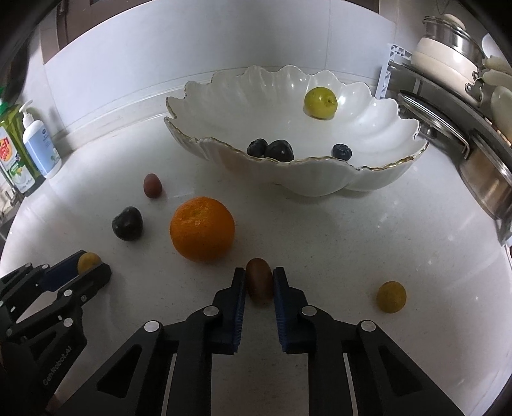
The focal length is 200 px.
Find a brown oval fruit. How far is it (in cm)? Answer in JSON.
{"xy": [259, 286], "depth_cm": 11.2}
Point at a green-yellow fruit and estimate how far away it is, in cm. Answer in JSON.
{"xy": [321, 103], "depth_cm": 22.6}
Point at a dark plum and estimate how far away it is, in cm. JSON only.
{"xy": [127, 223], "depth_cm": 13.3}
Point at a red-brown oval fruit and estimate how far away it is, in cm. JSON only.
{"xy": [152, 185], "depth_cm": 16.8}
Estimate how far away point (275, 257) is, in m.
0.139
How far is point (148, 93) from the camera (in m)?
0.273
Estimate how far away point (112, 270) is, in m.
0.129
